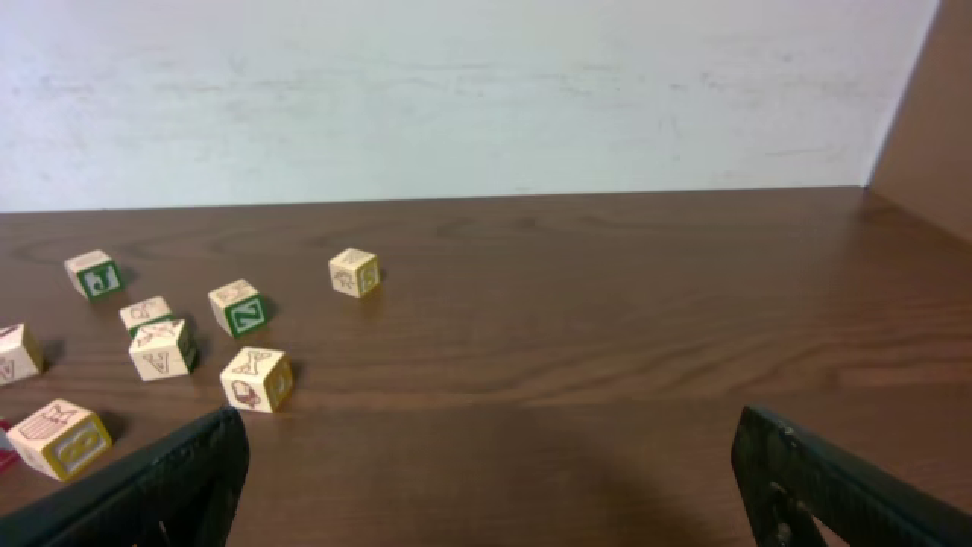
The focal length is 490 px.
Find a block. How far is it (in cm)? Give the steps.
Position in the image: (58, 439)
Edges: (39, 409), (82, 468)
Span in the image = √((82 - 39)² + (468 - 409)²) = 73 px
Actual span ≈ 4.1 cm
Depth = focal length × actual span / span in the image = 490 × 4.1 / 73 = 27.5 cm
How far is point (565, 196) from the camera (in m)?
0.623
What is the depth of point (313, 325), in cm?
39.9
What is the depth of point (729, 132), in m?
0.609
